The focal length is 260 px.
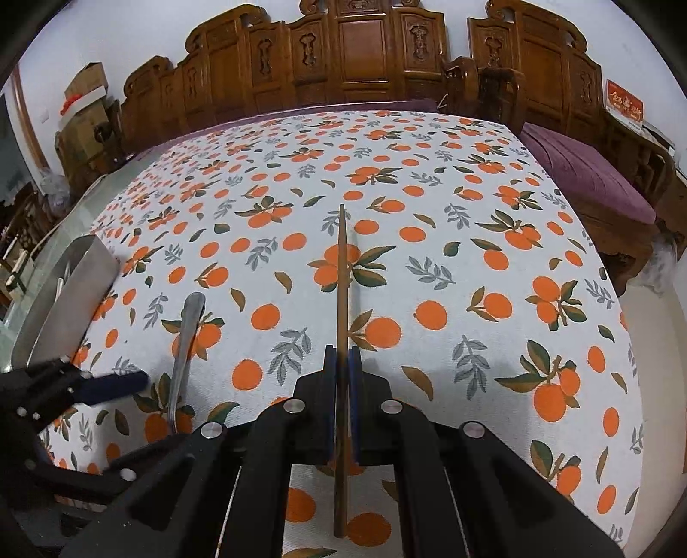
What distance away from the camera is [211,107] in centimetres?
103.5

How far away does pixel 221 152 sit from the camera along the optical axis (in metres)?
0.411

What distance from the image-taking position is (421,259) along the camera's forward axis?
189mm

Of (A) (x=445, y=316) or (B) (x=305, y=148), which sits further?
(B) (x=305, y=148)

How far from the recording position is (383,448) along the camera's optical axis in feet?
0.219

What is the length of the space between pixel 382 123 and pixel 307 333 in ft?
1.317

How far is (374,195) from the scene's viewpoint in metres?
0.246

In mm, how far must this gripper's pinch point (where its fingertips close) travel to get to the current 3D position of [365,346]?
27

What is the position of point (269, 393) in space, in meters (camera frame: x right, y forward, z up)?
(-0.042, 0.140, -0.060)

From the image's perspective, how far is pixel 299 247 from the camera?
0.696 ft

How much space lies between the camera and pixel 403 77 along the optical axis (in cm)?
80.1

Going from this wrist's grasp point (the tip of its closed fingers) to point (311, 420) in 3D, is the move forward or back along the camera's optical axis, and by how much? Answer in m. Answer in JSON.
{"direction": "back", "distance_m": 0.054}

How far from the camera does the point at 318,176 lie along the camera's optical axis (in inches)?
11.17

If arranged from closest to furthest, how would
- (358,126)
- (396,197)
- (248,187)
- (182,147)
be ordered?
(396,197) → (248,187) → (358,126) → (182,147)

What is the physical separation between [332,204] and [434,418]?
20.2cm

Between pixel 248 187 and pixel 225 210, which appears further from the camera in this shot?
pixel 248 187

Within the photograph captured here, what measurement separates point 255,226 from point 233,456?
0.212 m

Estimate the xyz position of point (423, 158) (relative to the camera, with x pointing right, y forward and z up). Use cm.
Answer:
(10.2, 29.2, 16.5)

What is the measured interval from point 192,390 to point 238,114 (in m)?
1.379

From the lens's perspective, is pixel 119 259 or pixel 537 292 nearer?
pixel 537 292

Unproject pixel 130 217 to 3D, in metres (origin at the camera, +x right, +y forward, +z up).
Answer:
(-0.351, 0.324, 0.120)

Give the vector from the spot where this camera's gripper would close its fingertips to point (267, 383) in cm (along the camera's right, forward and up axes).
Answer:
(-4.5, 1.5, -1.9)

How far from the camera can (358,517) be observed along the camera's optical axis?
0.307ft

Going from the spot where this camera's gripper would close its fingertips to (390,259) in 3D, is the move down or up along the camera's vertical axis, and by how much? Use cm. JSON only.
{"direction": "up", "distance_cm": 5.8}

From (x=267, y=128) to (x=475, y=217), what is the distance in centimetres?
45.2

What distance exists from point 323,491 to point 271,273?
15.3 cm

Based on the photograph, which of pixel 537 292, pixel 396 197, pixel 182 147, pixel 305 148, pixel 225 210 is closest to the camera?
pixel 537 292
